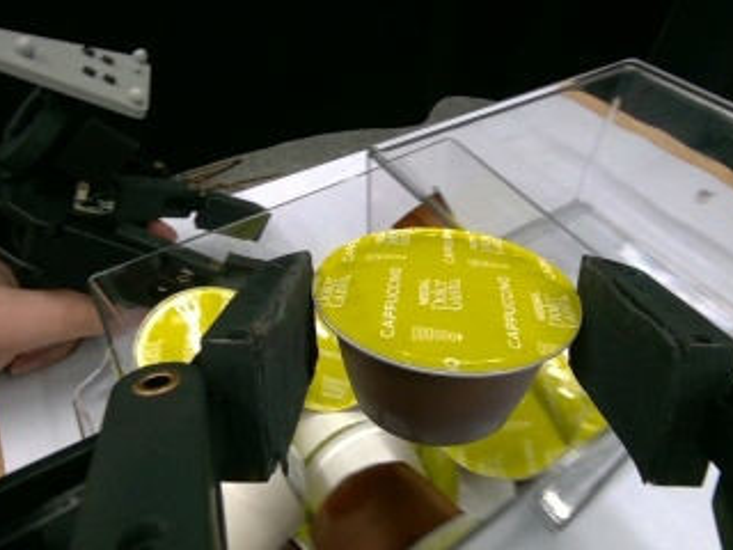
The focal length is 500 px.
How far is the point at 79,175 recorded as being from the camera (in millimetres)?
219

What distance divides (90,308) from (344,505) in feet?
0.546

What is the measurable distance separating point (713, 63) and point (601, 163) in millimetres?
1372

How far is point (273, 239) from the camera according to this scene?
22.1cm

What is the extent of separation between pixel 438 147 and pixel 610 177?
0.560ft

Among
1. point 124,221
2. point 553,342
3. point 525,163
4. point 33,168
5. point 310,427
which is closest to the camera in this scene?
point 553,342

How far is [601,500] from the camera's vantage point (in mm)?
221

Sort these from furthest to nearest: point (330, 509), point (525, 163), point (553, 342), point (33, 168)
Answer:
point (525, 163) → point (33, 168) → point (330, 509) → point (553, 342)

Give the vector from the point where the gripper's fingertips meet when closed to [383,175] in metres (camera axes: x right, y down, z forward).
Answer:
(-0.010, -0.050, 0.107)

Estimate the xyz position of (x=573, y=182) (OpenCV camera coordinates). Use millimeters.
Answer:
(150, -67, 348)

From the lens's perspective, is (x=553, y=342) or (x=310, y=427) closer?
(x=553, y=342)

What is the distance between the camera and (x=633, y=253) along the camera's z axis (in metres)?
0.328

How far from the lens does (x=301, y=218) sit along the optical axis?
0.222 m

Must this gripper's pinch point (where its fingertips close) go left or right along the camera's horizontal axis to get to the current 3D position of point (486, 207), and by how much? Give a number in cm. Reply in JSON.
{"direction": "right", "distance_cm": 3.7}

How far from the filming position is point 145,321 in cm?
18.3

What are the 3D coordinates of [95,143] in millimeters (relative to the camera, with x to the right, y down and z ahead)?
(-111, -54, 213)

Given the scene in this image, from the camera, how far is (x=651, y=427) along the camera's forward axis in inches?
2.83

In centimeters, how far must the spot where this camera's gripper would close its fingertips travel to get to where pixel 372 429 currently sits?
8.4

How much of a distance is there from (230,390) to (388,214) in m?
0.172

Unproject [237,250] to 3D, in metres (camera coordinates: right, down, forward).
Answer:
(-0.054, -0.010, 0.215)

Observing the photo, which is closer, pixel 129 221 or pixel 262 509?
pixel 262 509

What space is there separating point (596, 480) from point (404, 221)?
150 millimetres

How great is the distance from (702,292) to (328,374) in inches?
9.87

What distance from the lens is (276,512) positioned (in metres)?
0.153

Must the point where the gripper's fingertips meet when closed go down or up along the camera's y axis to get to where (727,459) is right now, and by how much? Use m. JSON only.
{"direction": "down", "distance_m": 0.019}

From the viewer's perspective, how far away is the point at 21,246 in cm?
21.9

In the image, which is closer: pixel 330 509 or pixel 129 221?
pixel 330 509
